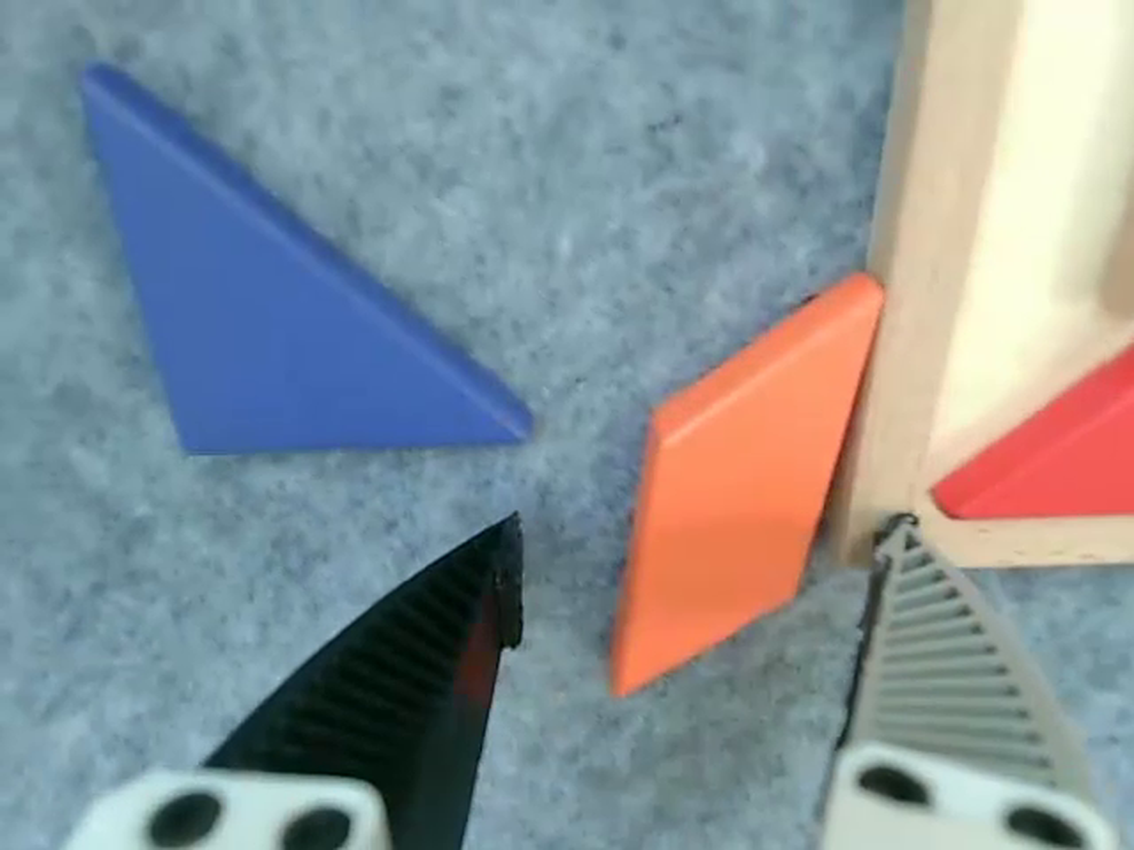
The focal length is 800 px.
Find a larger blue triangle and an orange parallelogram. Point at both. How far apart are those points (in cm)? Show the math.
Larger blue triangle: pixel (268, 301), depth ≈ 9.5 cm
Orange parallelogram: pixel (745, 480), depth ≈ 11.1 cm
Gap across the image ≈ 6.4 cm
Depth gap = 11.1 - 9.5 = 1.6 cm
Total distance = √(gap across the image² + depth gap²) = √(6.4² + 1.6²) = 6.6 cm
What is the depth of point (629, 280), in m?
0.107
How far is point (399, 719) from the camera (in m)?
0.089
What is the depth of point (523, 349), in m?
0.111
